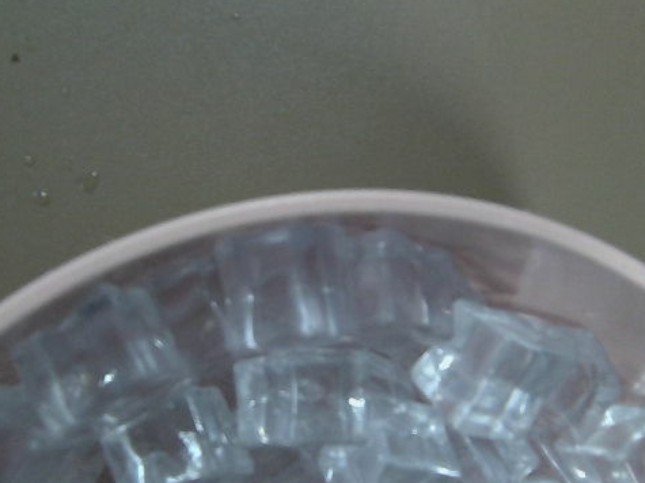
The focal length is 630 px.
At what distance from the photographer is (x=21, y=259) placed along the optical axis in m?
0.185

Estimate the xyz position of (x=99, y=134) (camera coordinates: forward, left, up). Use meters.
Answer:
(0.185, 0.066, 0.032)

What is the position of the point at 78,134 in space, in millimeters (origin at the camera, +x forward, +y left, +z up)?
(184, 73, 32)

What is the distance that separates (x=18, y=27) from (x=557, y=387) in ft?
0.566

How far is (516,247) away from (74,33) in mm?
139

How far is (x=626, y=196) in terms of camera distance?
0.711 ft

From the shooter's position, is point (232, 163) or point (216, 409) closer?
point (216, 409)

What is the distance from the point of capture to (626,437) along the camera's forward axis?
0.148 m

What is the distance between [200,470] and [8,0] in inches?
5.51

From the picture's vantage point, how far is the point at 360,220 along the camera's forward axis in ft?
0.380

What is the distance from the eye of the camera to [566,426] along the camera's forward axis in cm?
15.1

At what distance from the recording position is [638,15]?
209 millimetres

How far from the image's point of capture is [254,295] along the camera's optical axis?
0.128 meters

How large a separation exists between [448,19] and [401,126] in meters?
0.036

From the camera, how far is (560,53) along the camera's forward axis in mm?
206

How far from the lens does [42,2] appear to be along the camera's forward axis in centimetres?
17.7

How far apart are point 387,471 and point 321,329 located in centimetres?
3.7

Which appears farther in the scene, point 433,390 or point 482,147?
point 482,147

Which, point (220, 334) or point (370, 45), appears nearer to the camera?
point (220, 334)

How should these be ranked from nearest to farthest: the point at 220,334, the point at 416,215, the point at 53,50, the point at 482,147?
the point at 416,215 < the point at 220,334 < the point at 53,50 < the point at 482,147

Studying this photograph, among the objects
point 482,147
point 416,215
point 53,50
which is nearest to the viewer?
point 416,215

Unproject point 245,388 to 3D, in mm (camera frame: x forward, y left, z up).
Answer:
(138, 17, -33)

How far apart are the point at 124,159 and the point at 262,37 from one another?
5.6 cm
